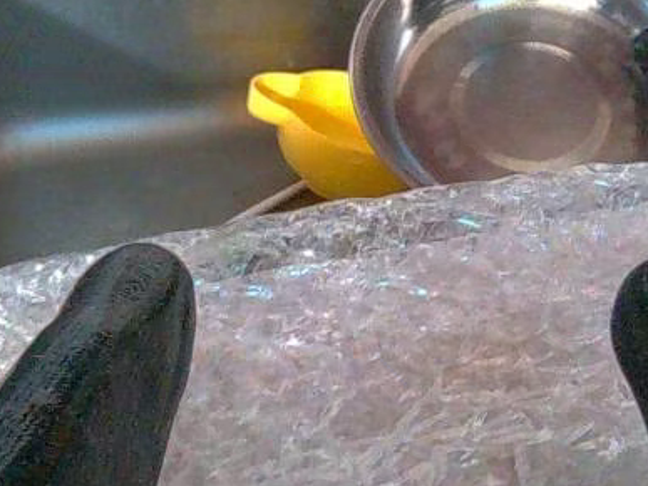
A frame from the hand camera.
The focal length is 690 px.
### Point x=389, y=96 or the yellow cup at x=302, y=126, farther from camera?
yellow cup at x=302, y=126

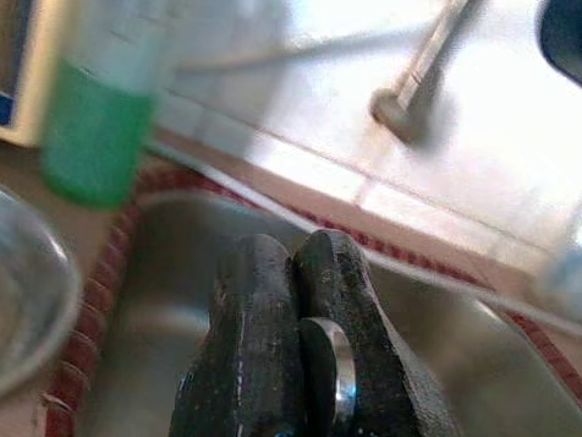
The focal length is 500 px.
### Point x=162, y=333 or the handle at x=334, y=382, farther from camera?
point x=162, y=333

